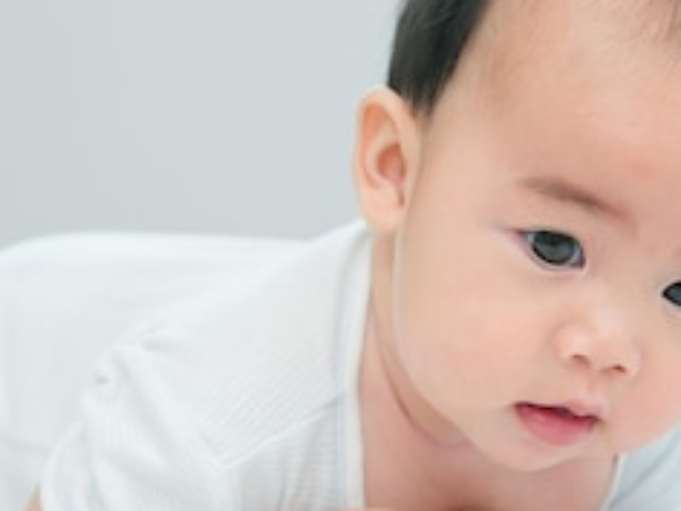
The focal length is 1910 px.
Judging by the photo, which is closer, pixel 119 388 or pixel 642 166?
pixel 642 166

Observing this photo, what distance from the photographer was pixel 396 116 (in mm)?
1087

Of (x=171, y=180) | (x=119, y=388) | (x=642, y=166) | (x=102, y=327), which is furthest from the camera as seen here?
(x=171, y=180)

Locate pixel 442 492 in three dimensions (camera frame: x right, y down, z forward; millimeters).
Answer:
(64, 147, 1191)

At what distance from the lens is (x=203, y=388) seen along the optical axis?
1.11m

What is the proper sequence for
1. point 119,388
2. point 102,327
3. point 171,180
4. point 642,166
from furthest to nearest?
point 171,180 > point 102,327 > point 119,388 > point 642,166

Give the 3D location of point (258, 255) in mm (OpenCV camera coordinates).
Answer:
(-61, 0, 1409)

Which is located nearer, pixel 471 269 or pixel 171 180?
pixel 471 269

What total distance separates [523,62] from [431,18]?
0.09m

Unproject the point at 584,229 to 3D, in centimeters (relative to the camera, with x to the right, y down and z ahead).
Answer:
(12, -1, 97)

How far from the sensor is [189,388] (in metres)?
1.11

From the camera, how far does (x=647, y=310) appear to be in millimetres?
987

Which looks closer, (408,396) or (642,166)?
(642,166)

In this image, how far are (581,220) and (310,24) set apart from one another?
167 cm

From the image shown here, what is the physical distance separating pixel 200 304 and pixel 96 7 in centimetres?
146

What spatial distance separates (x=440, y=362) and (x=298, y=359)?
0.41 ft

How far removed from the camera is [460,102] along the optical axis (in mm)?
1034

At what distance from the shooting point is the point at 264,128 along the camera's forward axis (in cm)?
262

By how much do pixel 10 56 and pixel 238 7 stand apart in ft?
1.05

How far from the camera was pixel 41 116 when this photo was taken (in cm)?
262

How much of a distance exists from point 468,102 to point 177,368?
0.80 ft

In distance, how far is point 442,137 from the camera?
1046 mm

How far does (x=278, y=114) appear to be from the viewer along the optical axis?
2616 millimetres
